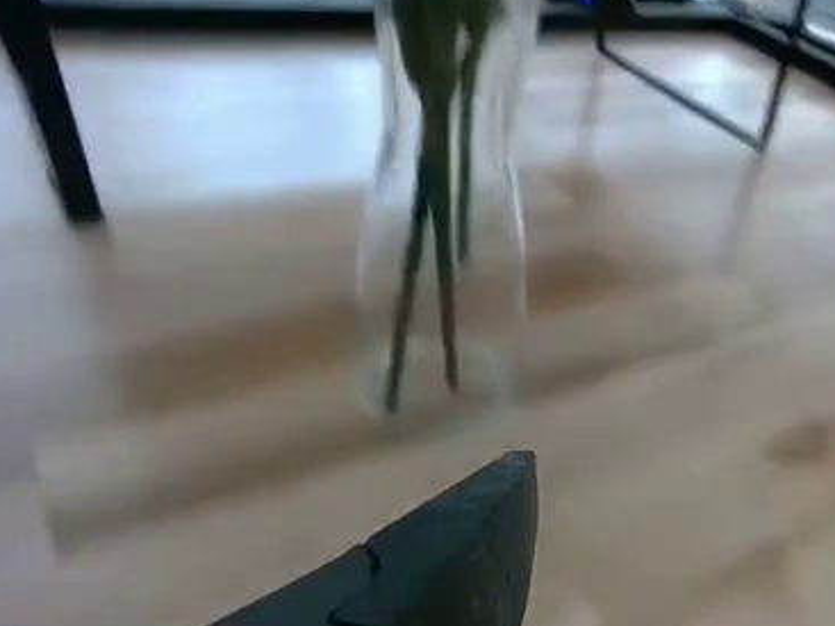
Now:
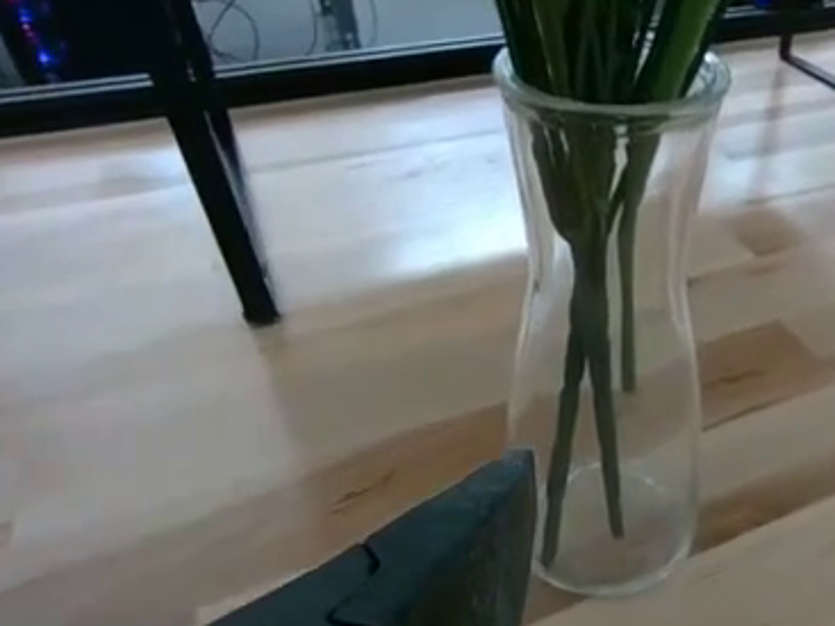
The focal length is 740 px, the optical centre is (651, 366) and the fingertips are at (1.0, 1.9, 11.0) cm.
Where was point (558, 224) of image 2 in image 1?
[410, 74]
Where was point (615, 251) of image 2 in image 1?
[457, 113]
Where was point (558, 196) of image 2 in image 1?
[411, 47]
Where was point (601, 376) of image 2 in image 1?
[443, 237]
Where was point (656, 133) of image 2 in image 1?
out of view
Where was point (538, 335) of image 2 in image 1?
[385, 193]
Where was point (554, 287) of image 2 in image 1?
[398, 137]
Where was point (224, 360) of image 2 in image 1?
[41, 254]
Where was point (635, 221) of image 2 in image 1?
[477, 87]
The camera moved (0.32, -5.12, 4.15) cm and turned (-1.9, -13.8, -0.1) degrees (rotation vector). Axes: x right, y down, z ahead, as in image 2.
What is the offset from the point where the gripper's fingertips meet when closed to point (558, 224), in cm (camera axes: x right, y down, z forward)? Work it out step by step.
Same point in image 1: (410, 74)
Lens distortion: small
Corrected for the turn = (410, 74) rotated by (1.9, 13.8, 0.1) degrees = (595, 59)
Parallax in y = 59 - 224 = -165 px
Pixels from centre = 59 - 366 = -307 px
Depth = (focal length * move down - pixels from centre * move ahead) / parallax = (740 * (-5.12) - (-307) * 4.15) / (-165) = (-3788.8 - (-1274.05)) / (-165) = -2514.75 / (-165) = 15.2 cm
Right of the camera = (x - centre x) * depth / focal length = (558 - 651) * 15.2 / 740 = -1.9 cm
Down from the camera = (y - centre y) * depth / focal length = (224 - 366) * 15.2 / 740 = -2.9 cm
Offset = (right, down, depth) - fingertips = (-1.9, -2.9, 15.2) - (1.0, 1.9, 11.0) = (-2.9, -4.8, 4.2) cm
Between the fingers? no
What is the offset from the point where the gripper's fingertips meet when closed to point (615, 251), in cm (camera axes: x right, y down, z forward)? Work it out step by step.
Same point in image 1: (457, 113)
Lens distortion: small
Corrected for the turn = (457, 113) rotated by (1.9, 13.8, 0.1) degrees = (639, 94)
Parallax in y = 94 - 251 = -157 px
Pixels from centre = 94 - 366 = -272 px
Depth = (focal length * move down - pixels from centre * move ahead) / parallax = (740 * (-5.12) - (-272) * 4.15) / (-157) = (-3788.8 - (-1128.8)) / (-157) = -2660 / (-157) = 16.9 cm
Right of the camera = (x - centre x) * depth / focal length = (615 - 651) * 16.9 / 740 = -0.8 cm
Down from the camera = (y - centre y) * depth / focal length = (251 - 366) * 16.9 / 740 = -2.6 cm
Offset = (right, down, depth) - fingertips = (-0.8, -2.6, 16.9) - (1.0, 1.9, 11.0) = (-1.8, -4.5, 5.9) cm
Between the fingers? no
